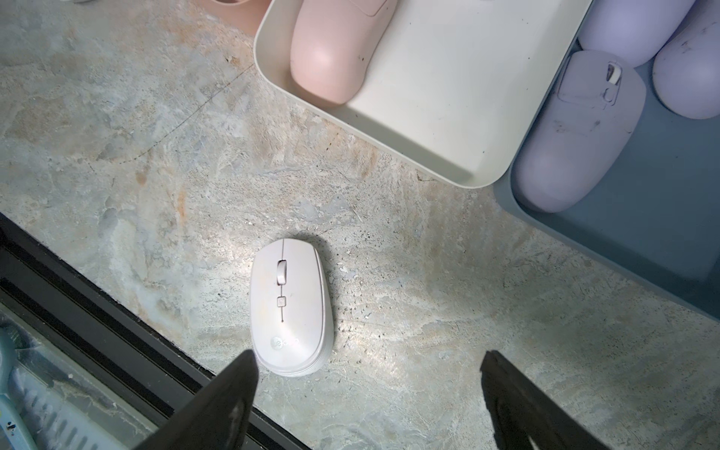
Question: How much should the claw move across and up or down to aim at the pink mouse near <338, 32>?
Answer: 20 millimeters left, 121 millimeters up

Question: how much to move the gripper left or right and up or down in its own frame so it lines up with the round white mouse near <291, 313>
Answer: 54 millimeters left, 47 millimeters down

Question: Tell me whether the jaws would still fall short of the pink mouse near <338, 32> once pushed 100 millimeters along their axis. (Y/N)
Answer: Y

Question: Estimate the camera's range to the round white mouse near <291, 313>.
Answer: about 181 millimeters

